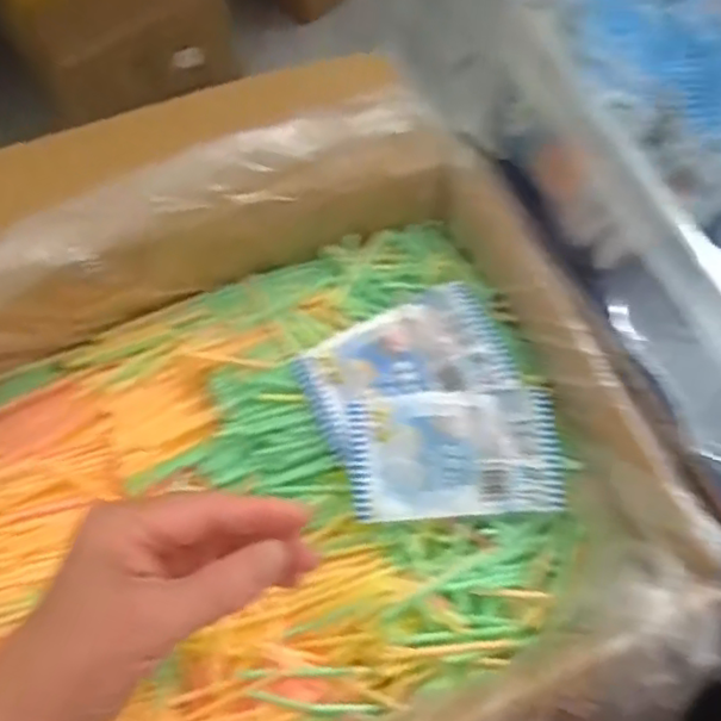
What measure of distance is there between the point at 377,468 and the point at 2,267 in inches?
8.26

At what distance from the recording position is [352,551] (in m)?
0.391

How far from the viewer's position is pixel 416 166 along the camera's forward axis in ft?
1.371

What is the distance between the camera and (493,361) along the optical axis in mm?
407

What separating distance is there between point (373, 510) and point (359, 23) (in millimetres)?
1256

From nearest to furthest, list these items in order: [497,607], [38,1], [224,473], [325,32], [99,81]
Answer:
[497,607] < [224,473] < [38,1] < [99,81] < [325,32]

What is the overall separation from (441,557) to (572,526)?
2.67 inches

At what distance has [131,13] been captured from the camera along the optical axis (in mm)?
1098

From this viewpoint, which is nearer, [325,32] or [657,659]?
[657,659]

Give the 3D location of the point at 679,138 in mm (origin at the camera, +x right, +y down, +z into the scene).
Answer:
(152, -105, 356)

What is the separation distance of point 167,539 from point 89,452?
14.6 centimetres

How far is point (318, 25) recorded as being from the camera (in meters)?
1.418

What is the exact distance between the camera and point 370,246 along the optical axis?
1.482 ft

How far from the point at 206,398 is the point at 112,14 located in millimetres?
870

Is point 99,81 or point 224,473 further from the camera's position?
point 99,81

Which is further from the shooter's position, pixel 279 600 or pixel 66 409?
pixel 66 409

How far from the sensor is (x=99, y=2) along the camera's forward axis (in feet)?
3.447

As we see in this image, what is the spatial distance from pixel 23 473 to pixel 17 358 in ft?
0.225

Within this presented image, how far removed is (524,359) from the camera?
0.417 m

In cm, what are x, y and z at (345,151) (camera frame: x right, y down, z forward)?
(-0.9, -11.6, 41.6)

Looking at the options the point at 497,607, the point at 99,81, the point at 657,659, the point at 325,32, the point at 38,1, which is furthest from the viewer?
the point at 325,32

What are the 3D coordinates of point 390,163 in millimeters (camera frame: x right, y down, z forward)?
(17, -110, 417)

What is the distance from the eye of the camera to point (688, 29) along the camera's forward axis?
37.3 cm
